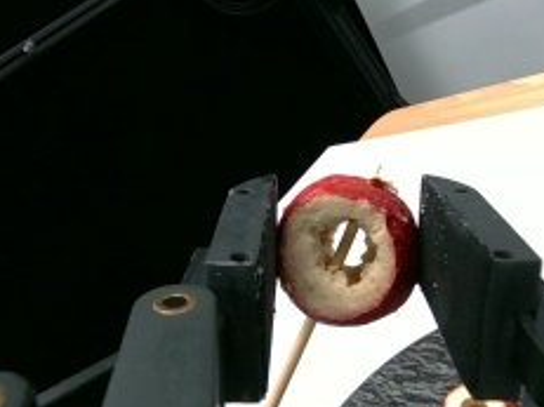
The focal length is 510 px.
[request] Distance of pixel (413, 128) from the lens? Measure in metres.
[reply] It's 0.55 m away.
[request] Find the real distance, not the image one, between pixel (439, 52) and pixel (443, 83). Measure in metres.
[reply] My estimate is 0.11 m.
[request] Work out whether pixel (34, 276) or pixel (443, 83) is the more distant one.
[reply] Pixel (443, 83), by depth.
